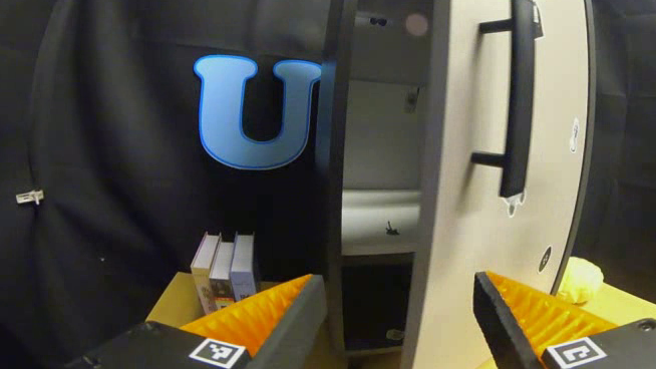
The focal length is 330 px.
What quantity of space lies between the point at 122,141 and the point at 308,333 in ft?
2.577

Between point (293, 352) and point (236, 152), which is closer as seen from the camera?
point (293, 352)

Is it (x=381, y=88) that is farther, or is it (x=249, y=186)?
(x=249, y=186)

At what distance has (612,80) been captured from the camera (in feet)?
2.508

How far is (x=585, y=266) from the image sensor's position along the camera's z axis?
59.7 centimetres

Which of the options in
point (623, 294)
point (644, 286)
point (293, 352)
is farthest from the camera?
point (644, 286)

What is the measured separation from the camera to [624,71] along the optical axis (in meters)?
0.714

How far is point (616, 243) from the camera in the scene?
815 millimetres

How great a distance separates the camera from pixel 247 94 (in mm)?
733

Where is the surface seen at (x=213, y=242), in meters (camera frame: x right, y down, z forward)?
(-0.212, 0.125, 0.557)

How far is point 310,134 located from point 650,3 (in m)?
1.330

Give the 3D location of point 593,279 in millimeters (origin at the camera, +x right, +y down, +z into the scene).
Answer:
(609, 309, 556)

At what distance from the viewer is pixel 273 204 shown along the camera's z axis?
0.809 m

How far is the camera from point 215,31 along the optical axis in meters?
0.678

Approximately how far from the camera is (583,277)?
568mm

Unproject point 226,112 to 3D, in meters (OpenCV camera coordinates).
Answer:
(-0.252, -0.183, 0.733)

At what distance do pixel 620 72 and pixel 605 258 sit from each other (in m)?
0.819

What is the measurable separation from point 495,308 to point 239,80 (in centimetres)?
75.2

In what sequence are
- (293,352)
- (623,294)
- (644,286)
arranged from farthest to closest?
1. (644,286)
2. (623,294)
3. (293,352)

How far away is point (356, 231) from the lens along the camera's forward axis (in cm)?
42.2

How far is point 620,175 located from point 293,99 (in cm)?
114.7

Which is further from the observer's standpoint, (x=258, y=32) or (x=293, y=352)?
(x=258, y=32)

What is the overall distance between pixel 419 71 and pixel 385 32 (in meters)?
0.117
